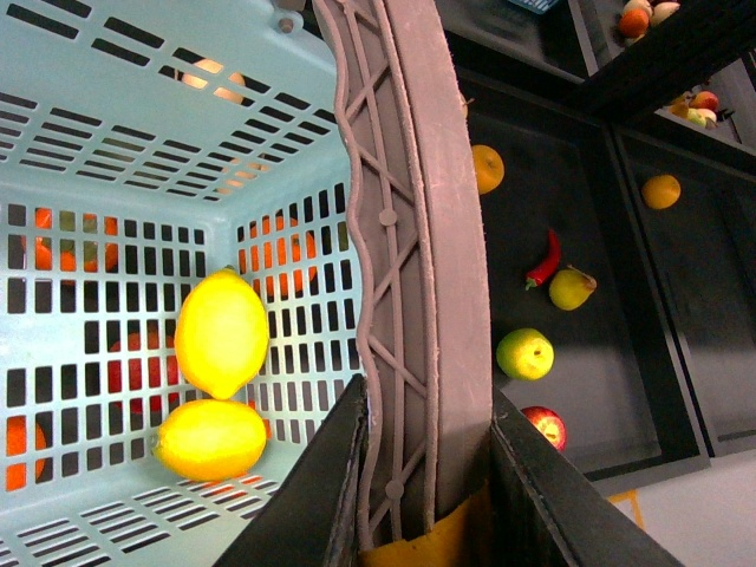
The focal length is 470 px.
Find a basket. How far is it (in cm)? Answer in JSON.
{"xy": [195, 130], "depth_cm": 26.1}
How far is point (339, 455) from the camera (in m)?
0.07
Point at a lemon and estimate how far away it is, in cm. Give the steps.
Pixel: (221, 327)
Edge pixels: (183, 373), (259, 297)
Apparent span = √((259 - 183)² + (373 - 297)²) = 107 px
Physical span ≈ 6.9 cm
Distance from the camera = focal length · physical span / apparent span = 470 · 6.9 / 107 = 30.3 cm
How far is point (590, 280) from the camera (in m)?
0.80
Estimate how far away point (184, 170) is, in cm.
30.8
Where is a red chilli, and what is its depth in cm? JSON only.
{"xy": [545, 271], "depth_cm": 83.3}
